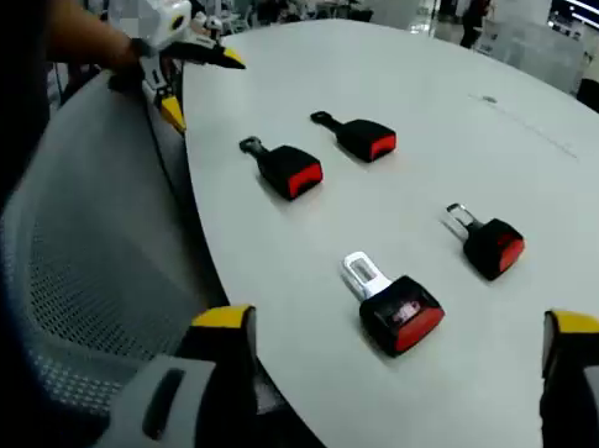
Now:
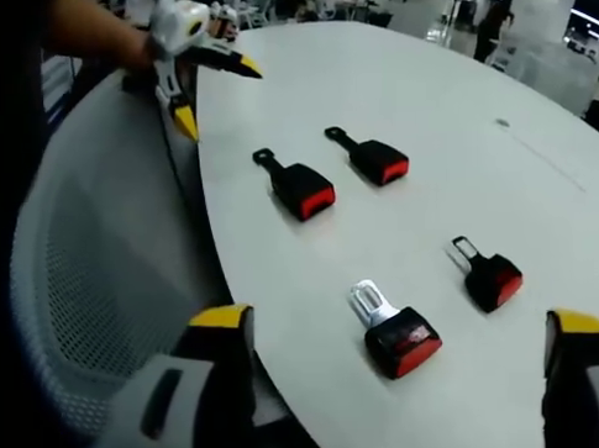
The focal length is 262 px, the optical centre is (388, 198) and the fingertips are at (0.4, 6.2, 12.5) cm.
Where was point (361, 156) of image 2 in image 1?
[347, 135]
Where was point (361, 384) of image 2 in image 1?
[359, 365]
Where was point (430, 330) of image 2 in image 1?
[430, 299]
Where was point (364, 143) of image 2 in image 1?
[350, 123]
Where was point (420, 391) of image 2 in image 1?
[422, 368]
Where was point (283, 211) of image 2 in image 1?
[271, 193]
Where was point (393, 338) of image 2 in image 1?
[390, 310]
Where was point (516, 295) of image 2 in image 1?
[519, 260]
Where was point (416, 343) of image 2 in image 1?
[416, 315]
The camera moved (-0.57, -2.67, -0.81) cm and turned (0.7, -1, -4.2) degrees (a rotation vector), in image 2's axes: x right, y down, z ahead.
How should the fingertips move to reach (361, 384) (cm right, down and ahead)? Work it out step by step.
Match in image 1: (359, 365)
Lens distortion: too large to triangulate
Depth ≈ 16.6 cm
Right of the camera ≈ -2.1 cm
Down from the camera ≈ 14.5 cm
From the fingertips = (right, down, depth) - fingertips = (-2.1, 14.5, 16.6) - (0.4, 6.2, 12.5) = (-2.5, 8.3, 4.1) cm
Between the fingers? no
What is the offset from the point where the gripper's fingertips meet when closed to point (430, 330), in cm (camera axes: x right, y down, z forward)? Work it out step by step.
Match in image 1: (430, 299)
Lens distortion: too large to triangulate
Depth ≈ 18.3 cm
Right of the camera ≈ 3.3 cm
Down from the camera ≈ 10.2 cm
From the fingertips = (right, down, depth) - fingertips = (3.3, 10.2, 18.3) - (0.4, 6.2, 12.5) = (2.9, 4.0, 5.8) cm
Between the fingers? no
